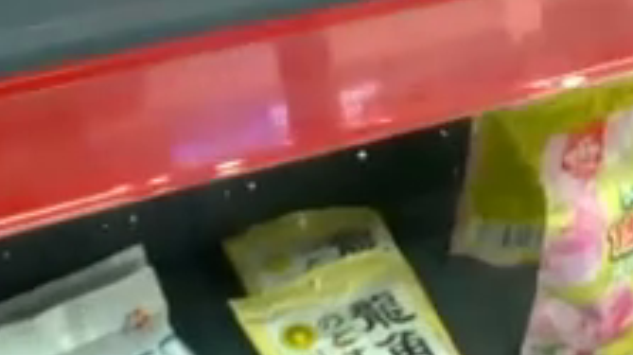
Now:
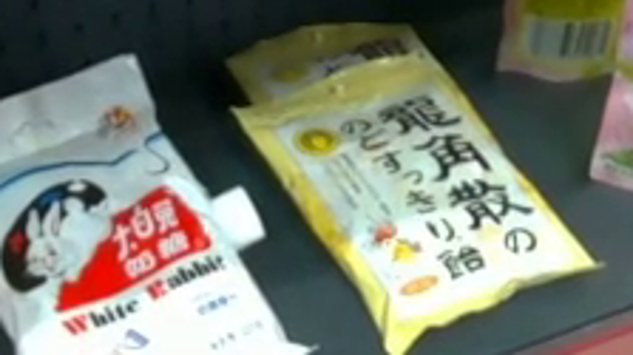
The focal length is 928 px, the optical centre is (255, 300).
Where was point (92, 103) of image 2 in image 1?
[117, 306]
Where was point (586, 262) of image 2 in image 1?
out of view
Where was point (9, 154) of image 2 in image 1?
[53, 352]
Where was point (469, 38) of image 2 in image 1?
[428, 220]
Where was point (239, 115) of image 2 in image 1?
[236, 307]
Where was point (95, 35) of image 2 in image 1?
[116, 229]
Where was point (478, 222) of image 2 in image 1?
out of view
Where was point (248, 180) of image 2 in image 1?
out of view
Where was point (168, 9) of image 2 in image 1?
[179, 211]
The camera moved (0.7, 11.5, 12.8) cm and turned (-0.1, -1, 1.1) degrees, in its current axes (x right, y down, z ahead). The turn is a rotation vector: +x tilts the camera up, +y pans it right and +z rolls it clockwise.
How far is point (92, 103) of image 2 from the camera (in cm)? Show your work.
Match in image 1: (117, 306)
Lens distortion: small
With the camera's turn undone = (117, 306) rotated by (0.1, 1, -1.1) degrees = (134, 307)
Shift in y = 307 - 103 = 204 px
Pixels from centre = 307 - 300 = 7 px
Depth = (focal length · move down - pixels from centre · move ahead) / shift = (928 · 11.5 - 7 · 12.8) / 204 = (10672 - 89.6) / 204 = 10582.4 / 204 = 51.9 cm
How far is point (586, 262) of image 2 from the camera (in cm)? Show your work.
Match in image 1: out of view, so can't triangulate
Depth ≈ 49.9 cm
